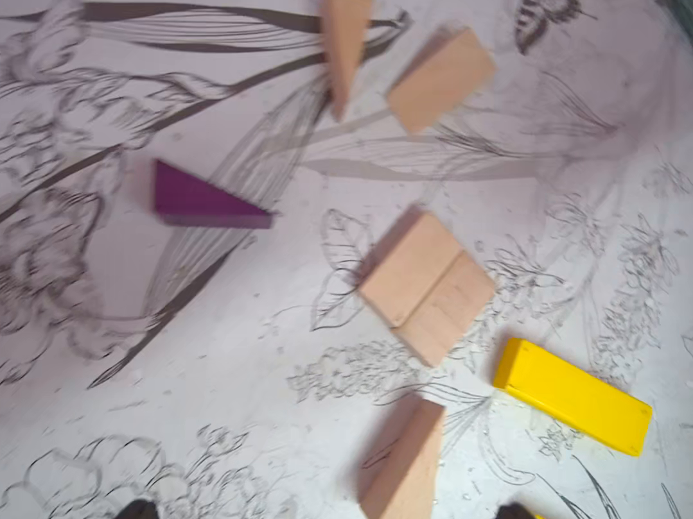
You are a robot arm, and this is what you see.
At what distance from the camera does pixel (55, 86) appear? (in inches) 9.2 in
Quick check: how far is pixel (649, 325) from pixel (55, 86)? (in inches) 15.0 in
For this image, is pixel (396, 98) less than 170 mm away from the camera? no
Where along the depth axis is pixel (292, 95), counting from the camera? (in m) 0.260 m
